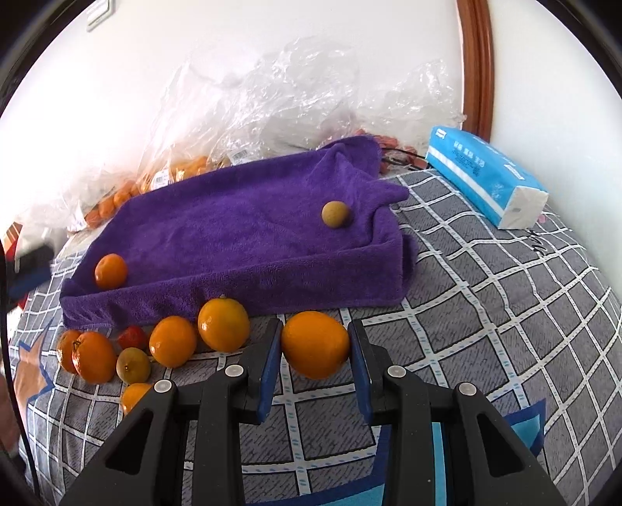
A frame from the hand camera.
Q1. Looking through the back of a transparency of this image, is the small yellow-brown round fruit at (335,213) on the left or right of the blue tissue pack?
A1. right

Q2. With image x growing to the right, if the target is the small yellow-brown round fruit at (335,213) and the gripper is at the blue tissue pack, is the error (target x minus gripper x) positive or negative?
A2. negative

